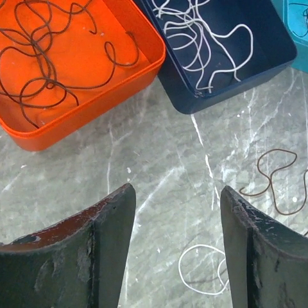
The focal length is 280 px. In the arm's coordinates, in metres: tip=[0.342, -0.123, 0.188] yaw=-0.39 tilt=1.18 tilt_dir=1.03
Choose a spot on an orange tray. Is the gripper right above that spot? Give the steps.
Orange tray: pixel (71, 125)
Spot straight below the gripper: (125, 210)
Offset right in the image ≈ -0.066 m
Offset up in the image ≈ 0.082 m
Image right, in the arm's axes = (cos(yaw), sin(yaw)) = (cos(-0.39), sin(-0.39)) = (0.925, -0.380)
Image up, in the arm's axes = (-sin(yaw), cos(yaw)) = (0.380, 0.925)
Move = offset right × image right + offset up × image up = -0.066 × (0.925, -0.380) + 0.082 × (0.380, 0.925) = (-0.030, 0.101) m
New position = tip + move = (0.342, -0.123) + (-0.030, 0.101) = (0.312, -0.022) m
Distance to move = √((-0.030)² + 0.101²) = 0.105 m
Lined up (within 0.02 m)? 0.105 ≥ 0.02, so no
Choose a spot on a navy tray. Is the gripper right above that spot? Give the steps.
Navy tray: pixel (219, 96)
Spot straight below the gripper: (125, 210)
Offset right in the image ≈ 0.093 m
Offset up in the image ≈ 0.136 m
Image right, in the arm's axes = (cos(yaw), sin(yaw)) = (cos(-0.39), sin(-0.39)) = (0.925, -0.380)
Image up, in the arm's axes = (-sin(yaw), cos(yaw)) = (0.380, 0.925)
Move = offset right × image right + offset up × image up = 0.093 × (0.925, -0.380) + 0.136 × (0.380, 0.925) = (0.138, 0.090) m
New position = tip + move = (0.342, -0.123) + (0.138, 0.090) = (0.480, -0.033) m
Distance to move = √(0.138² + 0.090²) = 0.165 m
Lined up (within 0.02 m)? 0.165 ≥ 0.02, so no
